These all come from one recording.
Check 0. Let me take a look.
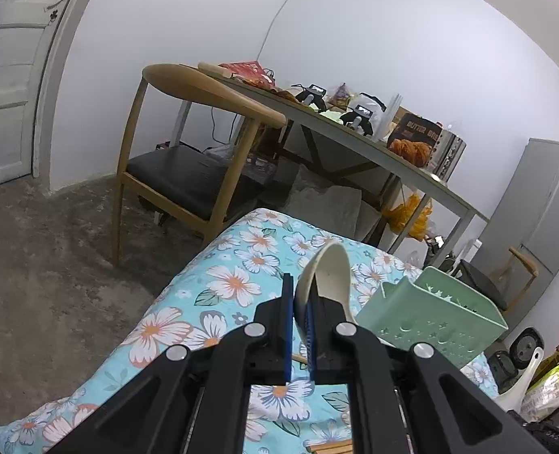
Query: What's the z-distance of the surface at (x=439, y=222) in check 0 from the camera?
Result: 1768 mm.
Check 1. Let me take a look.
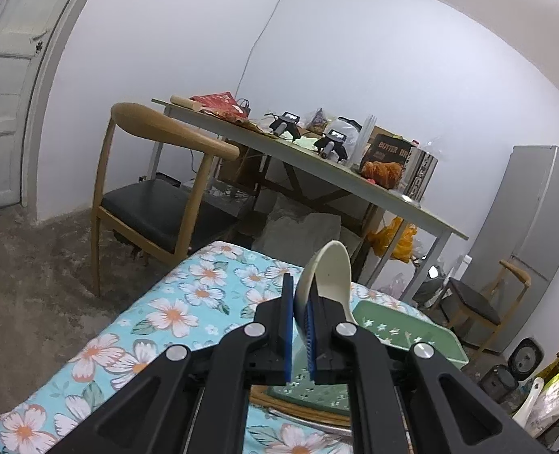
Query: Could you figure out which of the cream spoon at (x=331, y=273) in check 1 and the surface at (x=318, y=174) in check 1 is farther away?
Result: The surface at (x=318, y=174) in check 1.
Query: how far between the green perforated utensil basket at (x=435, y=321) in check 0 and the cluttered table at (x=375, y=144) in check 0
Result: 548 mm.
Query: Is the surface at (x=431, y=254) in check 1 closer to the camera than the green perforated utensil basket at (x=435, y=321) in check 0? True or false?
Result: False.
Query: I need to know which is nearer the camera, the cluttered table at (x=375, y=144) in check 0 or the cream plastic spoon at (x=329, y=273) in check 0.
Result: The cream plastic spoon.
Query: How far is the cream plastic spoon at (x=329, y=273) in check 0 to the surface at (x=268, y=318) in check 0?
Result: 64 mm.
